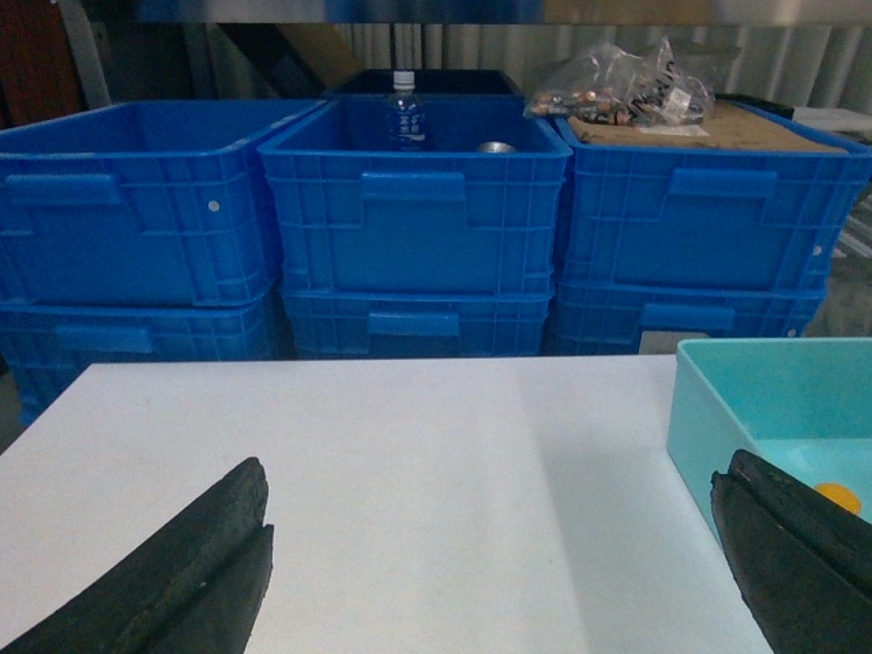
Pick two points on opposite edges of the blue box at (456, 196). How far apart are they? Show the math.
True size ~ 28.7 cm
Edges: (275, 196), (556, 196)
Size in the image = 556 - 275 = 281 px
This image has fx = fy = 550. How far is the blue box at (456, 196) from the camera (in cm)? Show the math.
Distance from the camera = focal length * true size / size in the image = 550 * 28.7 / 281 = 56.2 cm
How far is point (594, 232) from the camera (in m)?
0.617
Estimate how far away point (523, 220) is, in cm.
57.2
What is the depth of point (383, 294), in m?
0.615
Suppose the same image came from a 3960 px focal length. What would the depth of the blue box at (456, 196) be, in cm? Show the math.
Distance from the camera = focal length * true size / size in the image = 3960 * 28.7 / 281 = 404.5 cm
